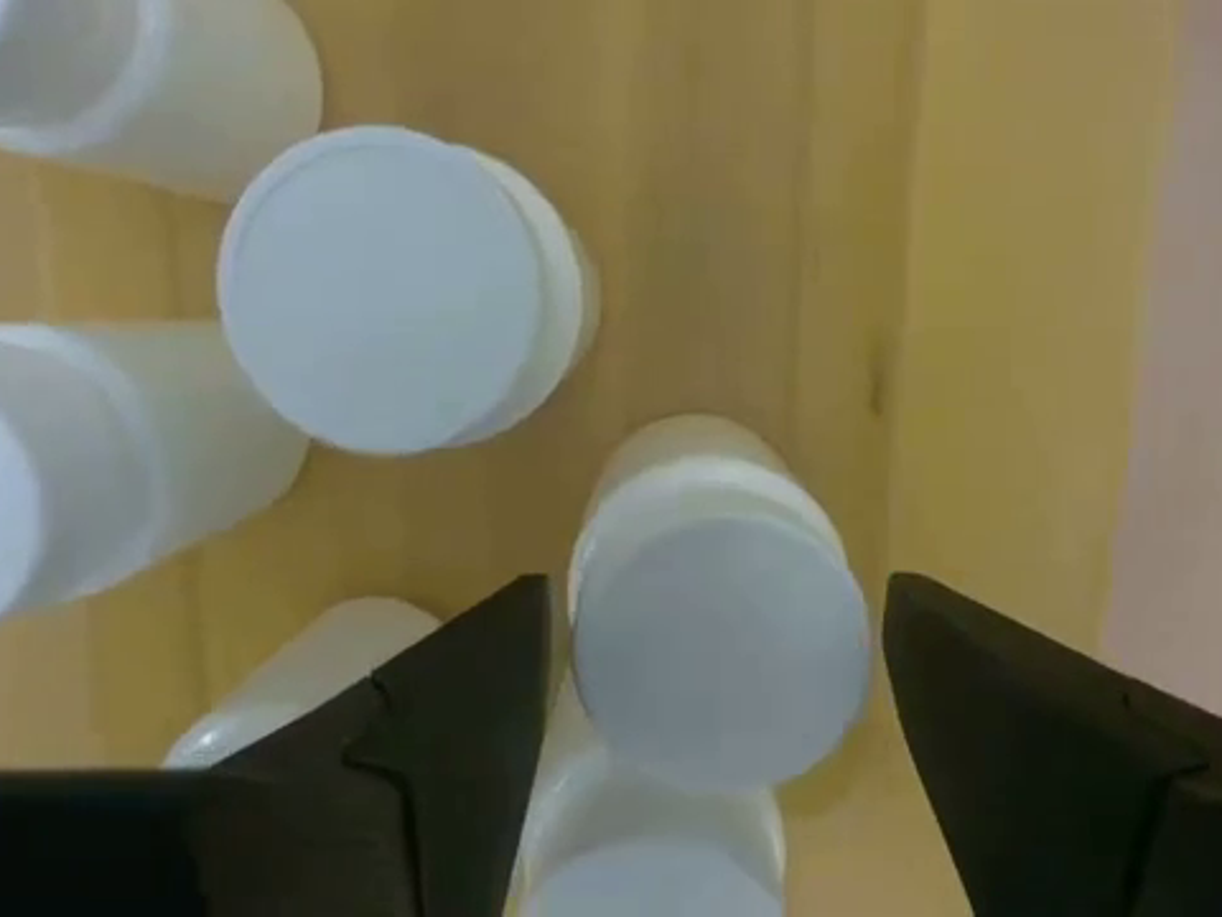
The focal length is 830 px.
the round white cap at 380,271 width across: 3.5 cm
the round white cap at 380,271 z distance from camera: 8.9 cm
